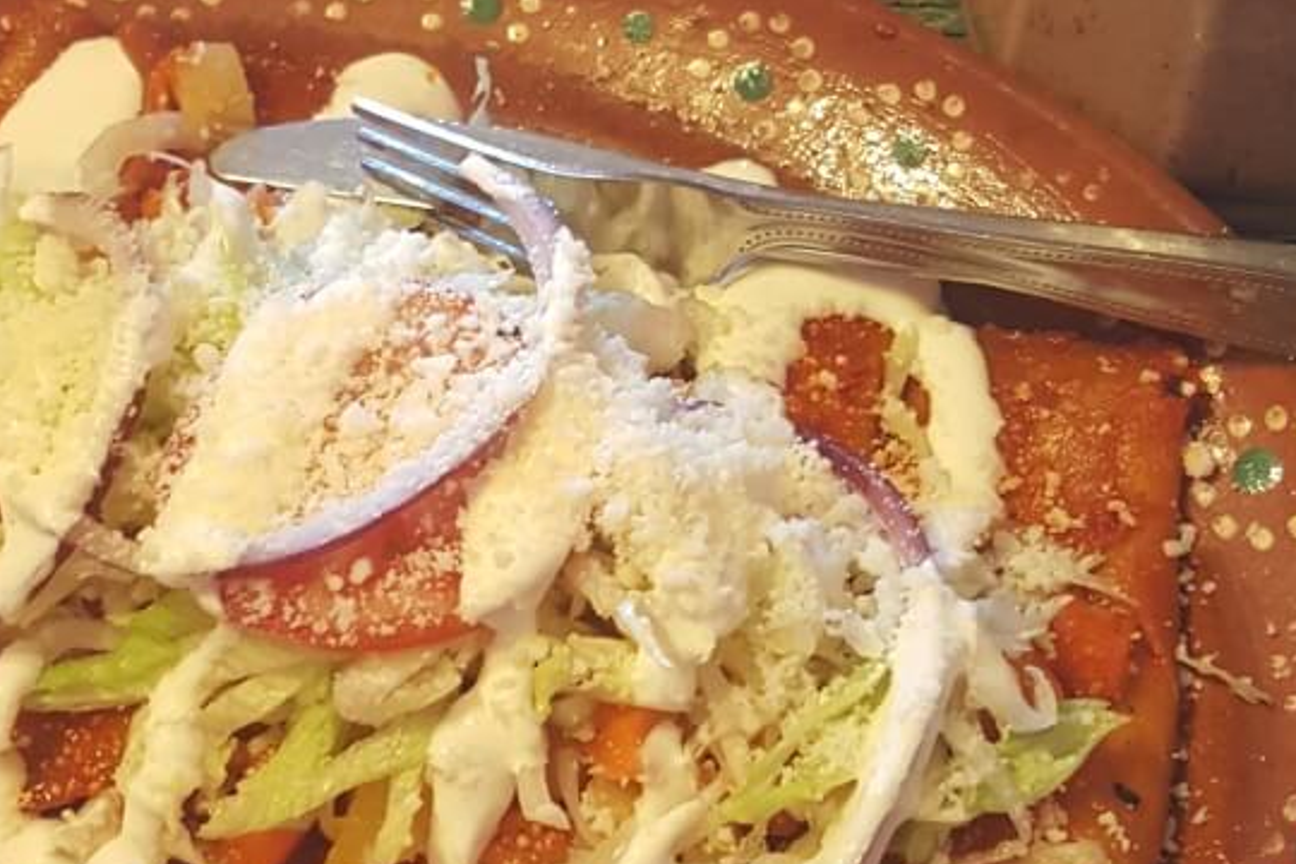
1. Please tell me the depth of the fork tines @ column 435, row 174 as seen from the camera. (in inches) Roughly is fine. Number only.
22
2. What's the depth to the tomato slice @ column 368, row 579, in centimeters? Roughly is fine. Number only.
49
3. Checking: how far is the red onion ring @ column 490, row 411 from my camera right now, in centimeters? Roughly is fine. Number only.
49
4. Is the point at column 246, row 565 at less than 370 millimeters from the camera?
no
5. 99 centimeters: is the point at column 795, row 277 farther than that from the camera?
no
